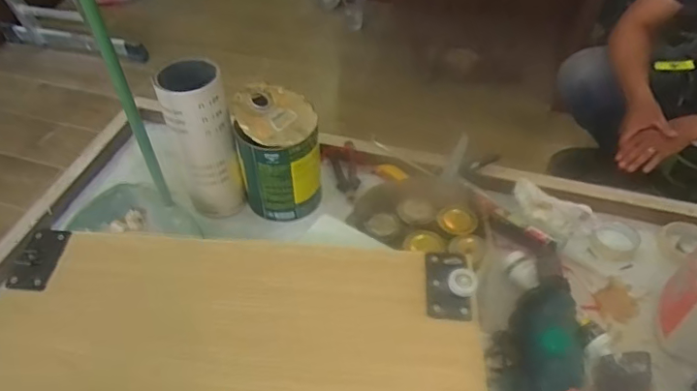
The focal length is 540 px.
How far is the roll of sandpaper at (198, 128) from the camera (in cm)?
104.4
